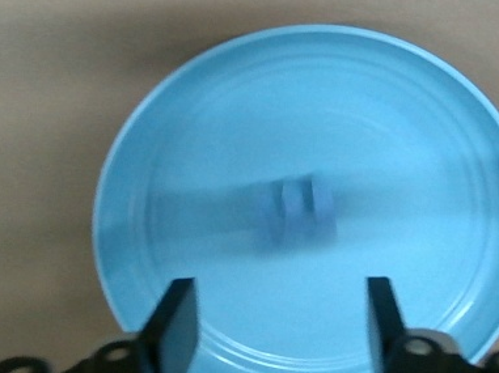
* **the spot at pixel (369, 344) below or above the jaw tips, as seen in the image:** Below.
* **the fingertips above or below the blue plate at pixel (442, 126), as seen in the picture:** Below.
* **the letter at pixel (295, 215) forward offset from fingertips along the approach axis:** 8 cm.
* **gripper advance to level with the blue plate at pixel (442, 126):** 7 cm.
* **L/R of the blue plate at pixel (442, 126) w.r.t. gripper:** Right.
